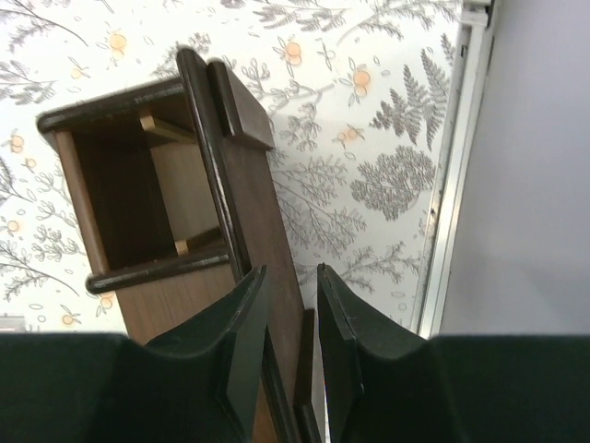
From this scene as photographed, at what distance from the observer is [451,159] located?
29.4 centimetres

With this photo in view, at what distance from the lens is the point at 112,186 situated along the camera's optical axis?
0.18 metres

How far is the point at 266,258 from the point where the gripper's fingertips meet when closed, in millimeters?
40

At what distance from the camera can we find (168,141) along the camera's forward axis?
0.704 ft

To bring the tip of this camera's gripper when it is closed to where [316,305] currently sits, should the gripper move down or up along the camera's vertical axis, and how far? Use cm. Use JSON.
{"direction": "down", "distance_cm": 4.8}

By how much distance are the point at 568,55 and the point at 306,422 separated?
0.844ft

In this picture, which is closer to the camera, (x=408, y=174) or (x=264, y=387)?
(x=264, y=387)

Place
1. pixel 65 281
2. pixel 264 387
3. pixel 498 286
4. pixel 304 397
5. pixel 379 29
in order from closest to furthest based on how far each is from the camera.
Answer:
pixel 264 387, pixel 304 397, pixel 498 286, pixel 379 29, pixel 65 281

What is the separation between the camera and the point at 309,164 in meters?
0.29

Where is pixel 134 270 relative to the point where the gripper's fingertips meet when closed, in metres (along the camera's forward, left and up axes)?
(0.018, 0.073, -0.002)

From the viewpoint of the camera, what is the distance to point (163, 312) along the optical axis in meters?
0.17

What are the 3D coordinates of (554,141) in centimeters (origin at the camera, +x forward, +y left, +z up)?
(21.9, -15.8, 5.1)

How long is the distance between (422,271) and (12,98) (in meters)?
0.36

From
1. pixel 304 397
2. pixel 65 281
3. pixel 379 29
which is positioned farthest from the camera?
pixel 65 281

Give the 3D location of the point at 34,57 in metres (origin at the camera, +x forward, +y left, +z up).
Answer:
(0.285, 0.207, 0.133)

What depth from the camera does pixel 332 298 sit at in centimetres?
10.3

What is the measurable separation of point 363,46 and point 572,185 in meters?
0.17

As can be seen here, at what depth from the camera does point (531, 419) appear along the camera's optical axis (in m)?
0.03

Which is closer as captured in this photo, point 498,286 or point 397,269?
point 498,286

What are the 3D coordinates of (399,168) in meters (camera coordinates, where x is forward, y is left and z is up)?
(0.291, -0.084, 0.046)

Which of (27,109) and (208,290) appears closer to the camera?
(208,290)

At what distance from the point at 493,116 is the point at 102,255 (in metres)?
0.29

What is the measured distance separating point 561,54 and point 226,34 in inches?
9.14

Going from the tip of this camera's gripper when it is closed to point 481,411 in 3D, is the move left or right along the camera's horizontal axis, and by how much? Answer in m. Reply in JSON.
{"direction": "right", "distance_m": 0.017}

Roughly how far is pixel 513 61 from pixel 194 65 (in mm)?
249

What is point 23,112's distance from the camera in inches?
11.37

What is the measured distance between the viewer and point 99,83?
0.29 metres
